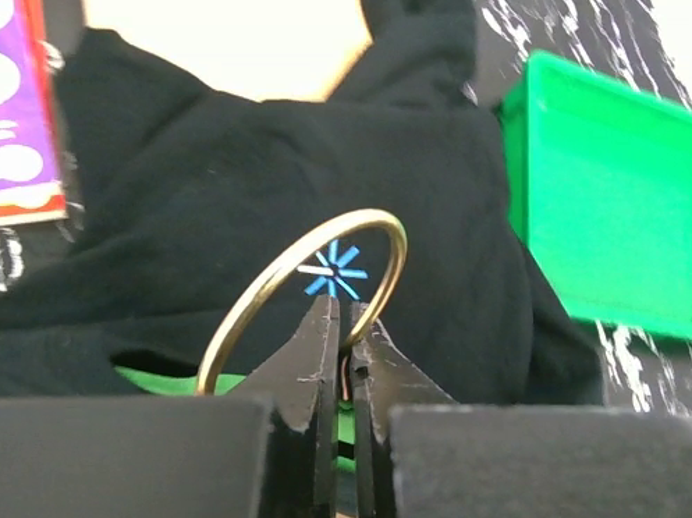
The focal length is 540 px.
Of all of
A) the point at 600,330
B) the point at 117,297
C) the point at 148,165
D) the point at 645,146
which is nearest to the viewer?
the point at 117,297

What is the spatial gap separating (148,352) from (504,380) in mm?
254

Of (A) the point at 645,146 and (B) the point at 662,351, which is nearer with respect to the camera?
(B) the point at 662,351

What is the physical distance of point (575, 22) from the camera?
626 mm

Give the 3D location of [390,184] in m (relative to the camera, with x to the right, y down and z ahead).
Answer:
(0.035, -0.058, 0.419)

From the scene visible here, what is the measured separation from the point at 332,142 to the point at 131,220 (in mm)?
154

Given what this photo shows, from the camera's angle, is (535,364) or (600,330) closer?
(535,364)

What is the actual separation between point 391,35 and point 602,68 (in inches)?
12.91

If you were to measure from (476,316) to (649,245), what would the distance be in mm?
293

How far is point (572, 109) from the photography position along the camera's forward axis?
56.1 cm

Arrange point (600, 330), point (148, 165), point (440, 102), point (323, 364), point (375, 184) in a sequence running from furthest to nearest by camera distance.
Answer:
point (600, 330) > point (440, 102) > point (375, 184) > point (148, 165) > point (323, 364)

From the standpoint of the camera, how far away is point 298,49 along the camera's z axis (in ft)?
1.549

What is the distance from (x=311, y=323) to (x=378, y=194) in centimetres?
30.1

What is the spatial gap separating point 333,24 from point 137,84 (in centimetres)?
20.3

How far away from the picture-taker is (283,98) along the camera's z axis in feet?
1.360

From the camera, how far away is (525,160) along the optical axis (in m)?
0.475

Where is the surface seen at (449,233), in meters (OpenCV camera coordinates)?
(0.081, -0.020, 0.427)

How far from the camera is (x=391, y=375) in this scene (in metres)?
0.095

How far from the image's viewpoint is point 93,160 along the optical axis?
0.358 meters

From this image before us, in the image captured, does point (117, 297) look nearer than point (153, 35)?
Yes

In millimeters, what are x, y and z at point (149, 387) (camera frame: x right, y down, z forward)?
(-117, 77, 327)

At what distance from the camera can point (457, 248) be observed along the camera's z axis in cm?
42.7

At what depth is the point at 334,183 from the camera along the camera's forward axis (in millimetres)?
413
